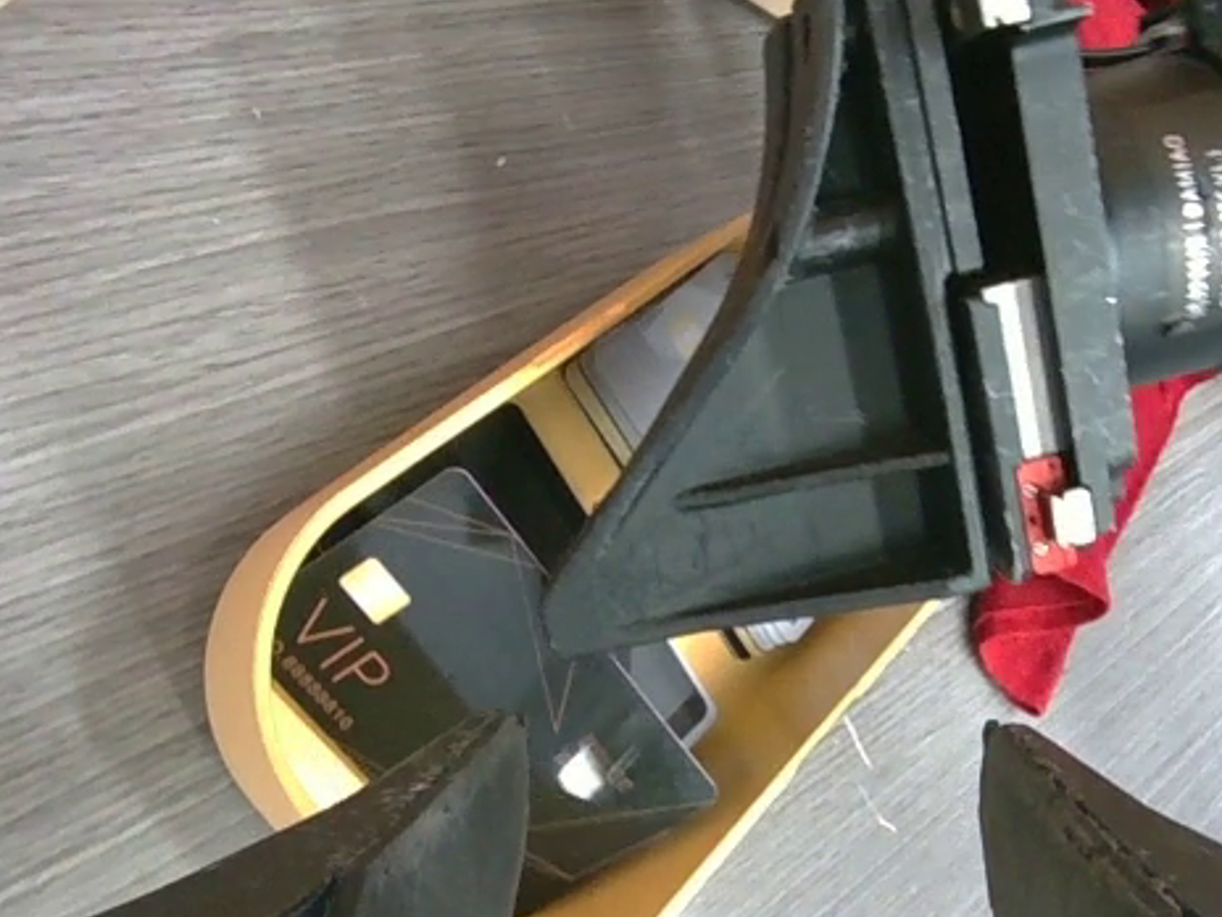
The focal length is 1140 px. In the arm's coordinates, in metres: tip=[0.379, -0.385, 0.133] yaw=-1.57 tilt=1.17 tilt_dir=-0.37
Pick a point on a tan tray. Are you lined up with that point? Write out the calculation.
Tan tray: pixel (780, 694)
Spot straight below the gripper: (398, 755)
Error right in the image ≈ 0.080 m
Error up in the image ≈ 0.015 m
Image right, in the arm's axes = (cos(yaw), sin(yaw)) = (cos(-1.57), sin(-1.57)) = (0.001, -1.000)
Image up, in the arm's axes = (-sin(yaw), cos(yaw)) = (1.000, 0.001)
Move = error right · image right + error up · image up = 0.080 · (0.001, -1.000) + 0.015 · (1.000, 0.001) = (0.015, -0.080) m
Target = tip + move = (0.379, -0.385) + (0.015, -0.080) = (0.394, -0.465) m
Distance to move = √(0.015² + (-0.080)²) = 0.081 m
Lined up (within 0.02 m)? 0.081 ≥ 0.02, so no
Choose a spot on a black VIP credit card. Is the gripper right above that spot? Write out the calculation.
Black VIP credit card: pixel (409, 646)
Spot straight below the gripper: (398, 755)
Error right in the image ≈ -0.010 m
Error up in the image ≈ 0.019 m
Image right, in the arm's axes = (cos(yaw), sin(yaw)) = (cos(-1.57), sin(-1.57)) = (0.001, -1.000)
Image up, in the arm's axes = (-sin(yaw), cos(yaw)) = (1.000, 0.001)
Move = error right · image right + error up · image up = -0.010 · (0.001, -1.000) + 0.019 · (1.000, 0.001) = (0.019, 0.010) m
Target = tip + move = (0.379, -0.385) + (0.019, 0.010) = (0.398, -0.375) m
Distance to move = √(0.019² + 0.010²) = 0.021 m
Lined up (within 0.02 m)? 0.021 ≥ 0.02, so no
